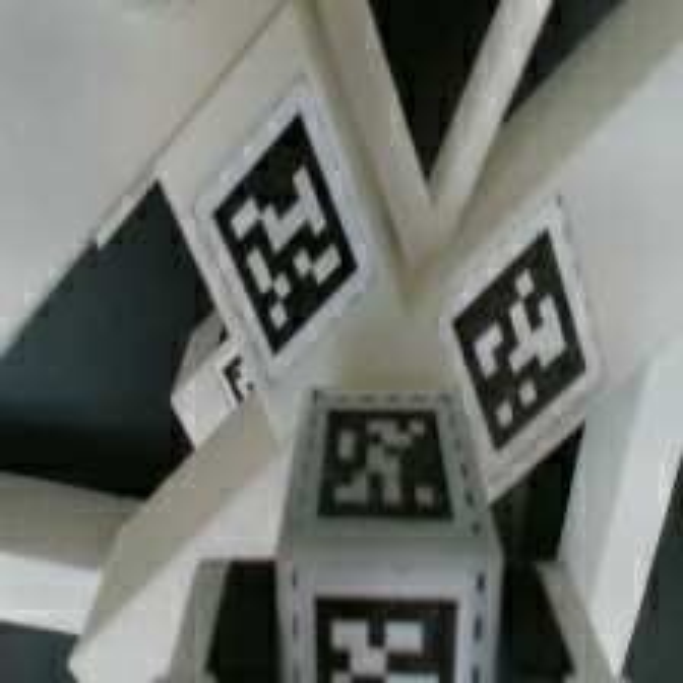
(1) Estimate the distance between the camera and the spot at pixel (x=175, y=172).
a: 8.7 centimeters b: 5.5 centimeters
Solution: a
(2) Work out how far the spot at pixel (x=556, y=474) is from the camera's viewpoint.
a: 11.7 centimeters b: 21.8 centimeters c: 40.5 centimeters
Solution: b
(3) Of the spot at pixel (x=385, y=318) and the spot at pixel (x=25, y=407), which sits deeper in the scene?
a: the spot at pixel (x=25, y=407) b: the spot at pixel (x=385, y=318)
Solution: a
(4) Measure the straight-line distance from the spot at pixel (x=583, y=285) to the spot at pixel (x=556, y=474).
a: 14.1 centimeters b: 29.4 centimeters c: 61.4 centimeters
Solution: a
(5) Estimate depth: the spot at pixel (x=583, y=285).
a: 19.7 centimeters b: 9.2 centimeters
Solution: b
